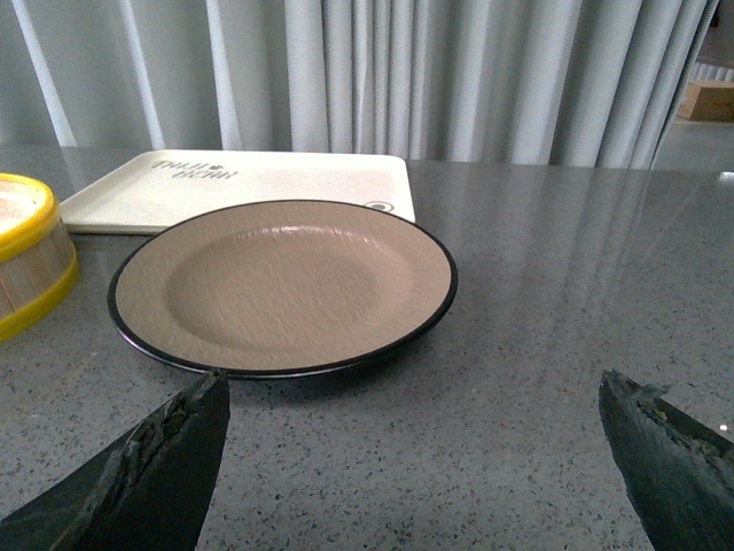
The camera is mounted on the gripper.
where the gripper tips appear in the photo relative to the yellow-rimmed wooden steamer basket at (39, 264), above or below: below
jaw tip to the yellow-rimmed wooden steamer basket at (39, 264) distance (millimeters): 333
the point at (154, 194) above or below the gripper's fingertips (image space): above
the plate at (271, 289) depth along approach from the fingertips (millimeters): 204
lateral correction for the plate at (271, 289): left
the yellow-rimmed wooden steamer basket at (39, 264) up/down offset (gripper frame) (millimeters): down: 83
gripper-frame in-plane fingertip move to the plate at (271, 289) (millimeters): left: 78 / down: 100
